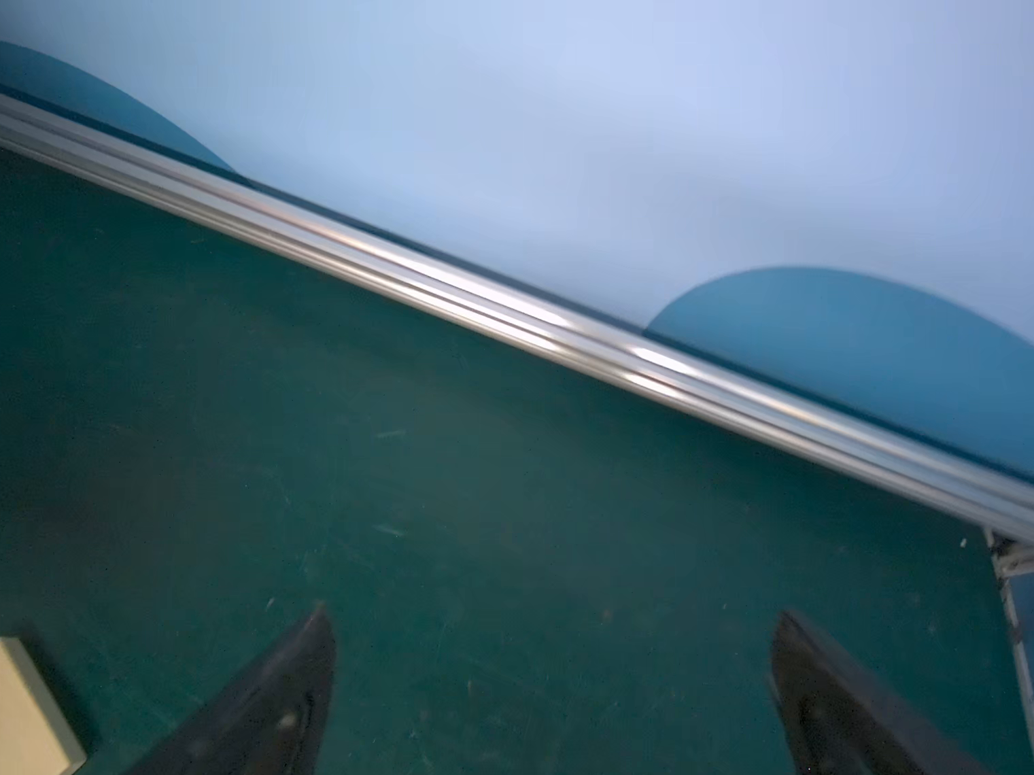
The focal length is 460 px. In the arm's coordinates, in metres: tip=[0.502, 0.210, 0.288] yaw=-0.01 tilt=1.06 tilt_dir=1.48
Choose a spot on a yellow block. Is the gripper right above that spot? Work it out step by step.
Yellow block: pixel (21, 737)
Spot straight below the gripper: (484, 706)
Gap right in the picture ~ -0.269 m
Gap up in the picture ~ -0.019 m
Picture right, in the arm's axes = (cos(yaw), sin(yaw)) = (cos(-0.01), sin(-0.01)) = (1.000, -0.010)
Picture up, in the arm's axes = (-sin(yaw), cos(yaw)) = (0.010, 1.000)
Move = gap right * picture right + gap up * picture up = -0.269 * (1.000, -0.010) + (-0.019) * (0.010, 1.000) = (-0.269, -0.016) m
New position = tip + move = (0.502, 0.210) + (-0.269, -0.016) = (0.233, 0.194) m
Distance to move = sqrt((-0.269)**2 + (-0.016)**2) = 0.269 m
Lined up (within 0.02 m)? 0.269 >= 0.02, so no
